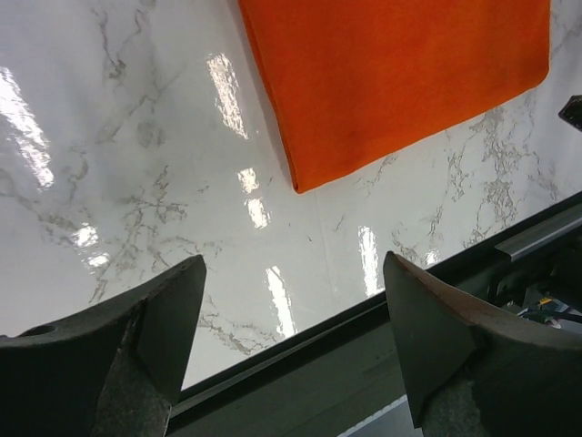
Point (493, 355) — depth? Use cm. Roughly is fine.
7 centimeters

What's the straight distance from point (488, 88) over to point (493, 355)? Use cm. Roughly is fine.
22 centimeters

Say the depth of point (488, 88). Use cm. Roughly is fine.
23 centimeters

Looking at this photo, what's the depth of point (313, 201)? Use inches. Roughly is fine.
9 inches

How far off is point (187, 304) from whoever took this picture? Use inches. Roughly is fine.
5 inches

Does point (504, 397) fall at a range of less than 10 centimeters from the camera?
Yes

